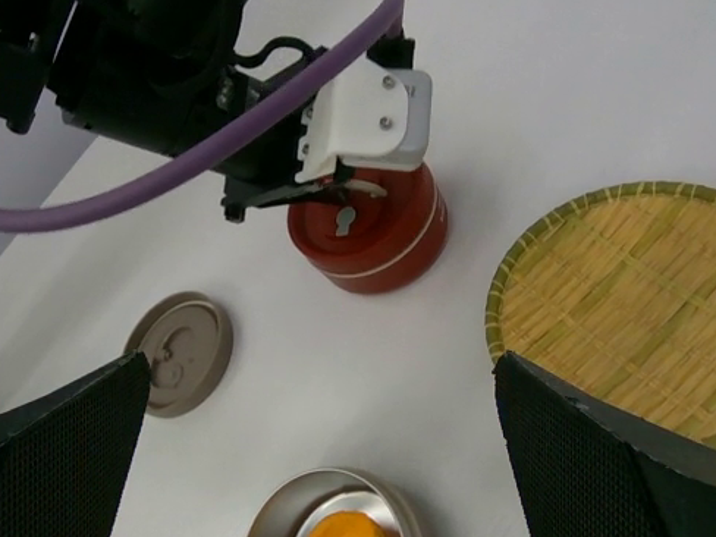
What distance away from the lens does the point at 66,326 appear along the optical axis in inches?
24.38

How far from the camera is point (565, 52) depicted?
494mm

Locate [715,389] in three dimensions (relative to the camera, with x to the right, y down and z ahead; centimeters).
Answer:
(19.0, 6.5, 31.0)

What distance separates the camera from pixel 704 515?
0.221 feet

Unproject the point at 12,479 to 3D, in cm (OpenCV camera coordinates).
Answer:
(-5.2, 3.2, 8.2)

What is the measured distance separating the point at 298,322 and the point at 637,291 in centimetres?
25.3

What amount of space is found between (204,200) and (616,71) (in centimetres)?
40.9

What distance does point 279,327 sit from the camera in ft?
1.587

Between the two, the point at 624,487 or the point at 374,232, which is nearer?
the point at 624,487

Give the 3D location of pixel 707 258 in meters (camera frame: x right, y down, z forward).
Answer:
(0.207, -0.006, 0.346)

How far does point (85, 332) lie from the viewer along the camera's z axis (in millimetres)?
600

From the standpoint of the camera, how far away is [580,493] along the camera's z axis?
3.94 inches

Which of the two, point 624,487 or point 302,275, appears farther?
point 302,275

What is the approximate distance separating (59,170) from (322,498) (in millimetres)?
705

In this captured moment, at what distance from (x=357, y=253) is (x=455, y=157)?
0.467ft

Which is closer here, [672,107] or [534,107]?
[672,107]

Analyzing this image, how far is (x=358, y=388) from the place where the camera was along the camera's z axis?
0.421 meters

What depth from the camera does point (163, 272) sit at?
58.9cm

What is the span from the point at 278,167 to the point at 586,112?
0.266 metres

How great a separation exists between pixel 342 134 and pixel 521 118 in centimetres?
26.4

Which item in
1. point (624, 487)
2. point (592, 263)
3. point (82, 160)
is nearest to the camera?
point (624, 487)

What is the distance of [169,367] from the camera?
0.512 m

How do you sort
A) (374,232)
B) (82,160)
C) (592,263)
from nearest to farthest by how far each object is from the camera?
(592,263), (374,232), (82,160)
